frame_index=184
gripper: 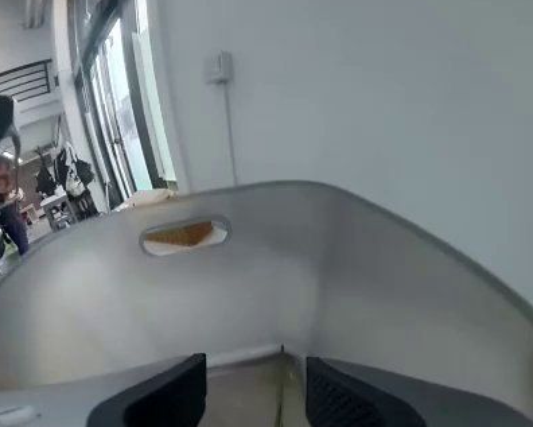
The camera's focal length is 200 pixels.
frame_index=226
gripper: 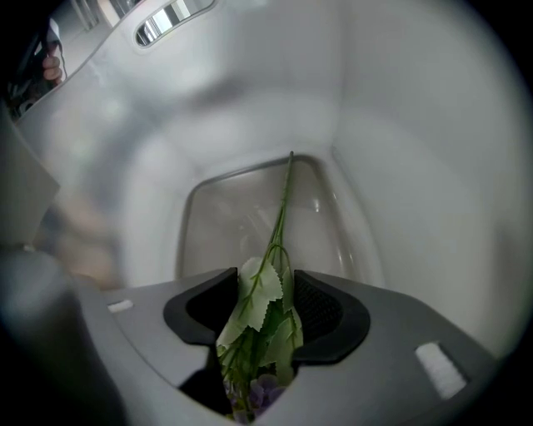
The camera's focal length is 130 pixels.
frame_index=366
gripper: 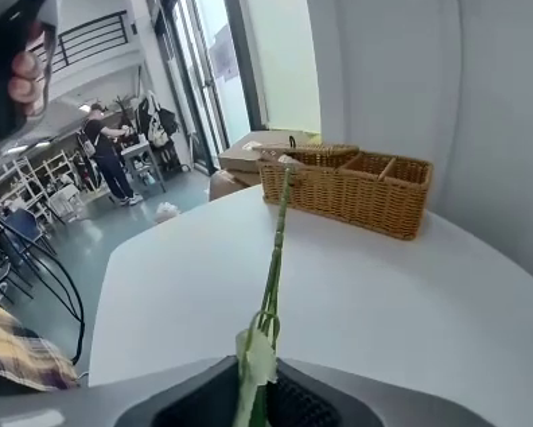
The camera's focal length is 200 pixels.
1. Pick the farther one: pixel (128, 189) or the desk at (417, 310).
Pixel (128, 189).
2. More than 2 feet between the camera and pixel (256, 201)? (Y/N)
N.
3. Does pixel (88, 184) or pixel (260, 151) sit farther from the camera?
Pixel (88, 184).
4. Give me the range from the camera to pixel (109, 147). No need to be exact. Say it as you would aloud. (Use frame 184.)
Eight feet.
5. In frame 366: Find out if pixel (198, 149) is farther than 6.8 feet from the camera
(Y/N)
Y.
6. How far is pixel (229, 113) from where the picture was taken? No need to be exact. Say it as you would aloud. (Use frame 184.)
Two feet.
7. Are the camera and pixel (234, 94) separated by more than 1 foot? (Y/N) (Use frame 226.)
N.
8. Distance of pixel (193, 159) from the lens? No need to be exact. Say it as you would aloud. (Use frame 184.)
Three feet.
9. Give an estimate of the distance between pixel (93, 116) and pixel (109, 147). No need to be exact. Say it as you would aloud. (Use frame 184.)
Two feet.
